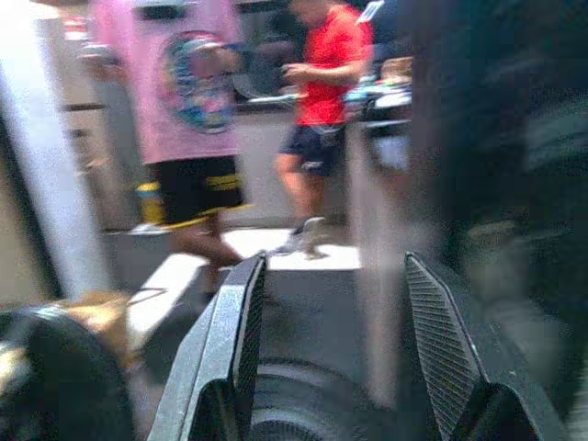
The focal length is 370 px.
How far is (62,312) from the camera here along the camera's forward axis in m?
0.444

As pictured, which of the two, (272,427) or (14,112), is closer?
(272,427)

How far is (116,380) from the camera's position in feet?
1.443

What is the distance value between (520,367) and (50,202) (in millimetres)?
1218

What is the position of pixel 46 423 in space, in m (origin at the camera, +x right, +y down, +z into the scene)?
(-0.276, 0.230, 0.423)

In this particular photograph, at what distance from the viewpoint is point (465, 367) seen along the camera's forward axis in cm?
7.1

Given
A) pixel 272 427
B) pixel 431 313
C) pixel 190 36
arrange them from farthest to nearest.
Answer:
pixel 190 36
pixel 272 427
pixel 431 313

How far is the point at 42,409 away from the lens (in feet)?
1.379

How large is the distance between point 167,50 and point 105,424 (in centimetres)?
98.5

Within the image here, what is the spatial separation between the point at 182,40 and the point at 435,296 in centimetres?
118.4

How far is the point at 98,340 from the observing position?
0.444 m

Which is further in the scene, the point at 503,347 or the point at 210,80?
the point at 210,80

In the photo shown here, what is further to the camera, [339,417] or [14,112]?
[14,112]

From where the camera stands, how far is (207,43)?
1.098 metres

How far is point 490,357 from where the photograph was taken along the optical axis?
69mm

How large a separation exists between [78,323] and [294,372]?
0.268 m

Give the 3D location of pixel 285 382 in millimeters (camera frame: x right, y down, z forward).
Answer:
(-10, 212, 483)

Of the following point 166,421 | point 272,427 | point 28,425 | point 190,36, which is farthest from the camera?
point 190,36

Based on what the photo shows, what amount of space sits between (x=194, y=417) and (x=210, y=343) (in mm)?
15

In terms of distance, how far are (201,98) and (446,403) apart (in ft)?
3.838

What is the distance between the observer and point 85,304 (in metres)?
0.962

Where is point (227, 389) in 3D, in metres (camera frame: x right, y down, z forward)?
(-0.012, 0.031, 0.068)

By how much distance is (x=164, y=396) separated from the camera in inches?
2.62
